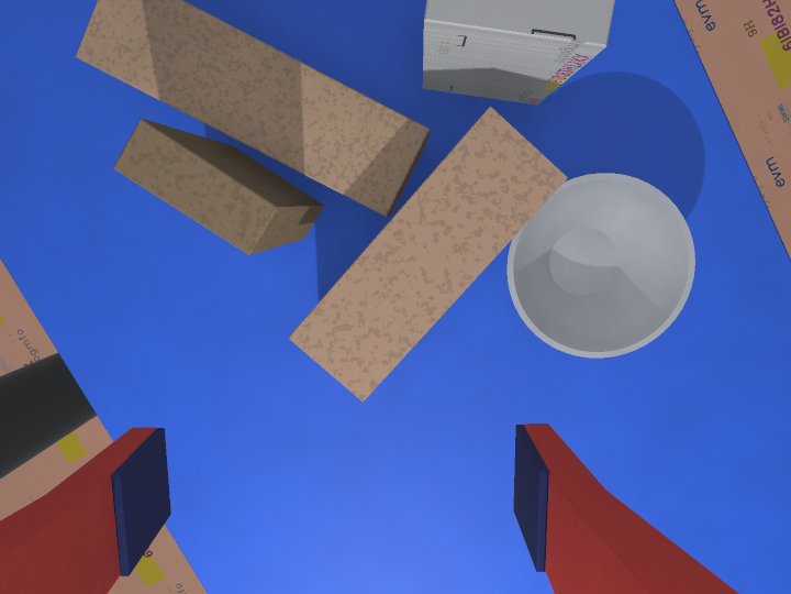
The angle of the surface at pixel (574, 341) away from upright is 29°.
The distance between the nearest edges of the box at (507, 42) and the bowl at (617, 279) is 2.3 in.
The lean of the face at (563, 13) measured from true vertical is 90°.
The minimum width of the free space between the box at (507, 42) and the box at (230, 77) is 1.3 in.
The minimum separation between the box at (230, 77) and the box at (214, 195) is 0.3 in.
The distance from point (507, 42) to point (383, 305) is 6.3 in.
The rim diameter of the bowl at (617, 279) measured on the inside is 4.7 in.
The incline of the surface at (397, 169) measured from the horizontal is 0°.
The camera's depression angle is 81°.
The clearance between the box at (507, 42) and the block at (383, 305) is 0.9 in.
